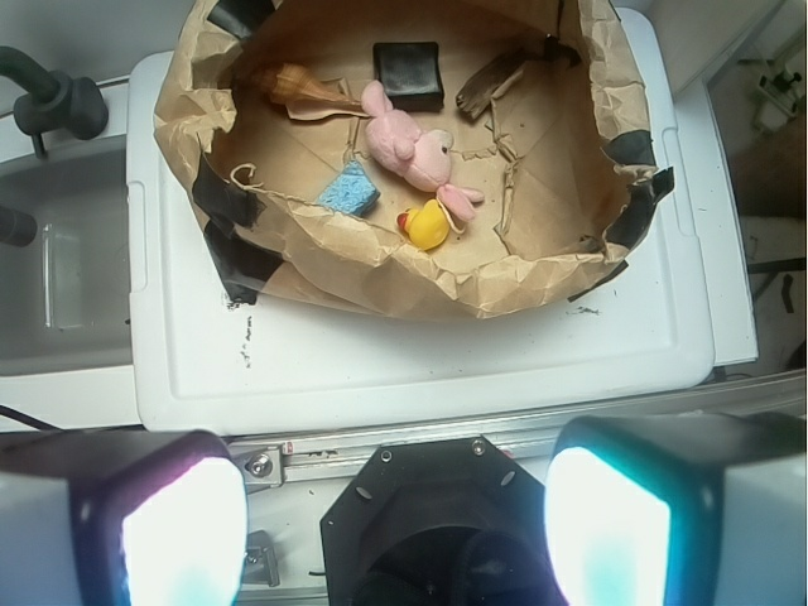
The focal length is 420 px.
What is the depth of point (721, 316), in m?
0.289
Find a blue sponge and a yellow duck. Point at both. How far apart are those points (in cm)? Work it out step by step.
Blue sponge: at (351, 191), depth ≈ 27.7 cm
Yellow duck: at (427, 227), depth ≈ 28.1 cm
Difference in the image plane ≈ 5.6 cm
Depth difference = 28.1 - 27.7 = 0.4 cm
Total distance = sqrt(difference in the image plane^2 + depth difference^2) = sqrt(5.6^2 + 0.4^2) = 5.6 cm
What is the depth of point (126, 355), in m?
0.296
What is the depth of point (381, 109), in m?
0.275
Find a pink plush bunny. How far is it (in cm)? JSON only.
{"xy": [407, 147], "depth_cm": 26.8}
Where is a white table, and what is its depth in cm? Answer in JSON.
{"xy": [417, 360], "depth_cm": 29.0}
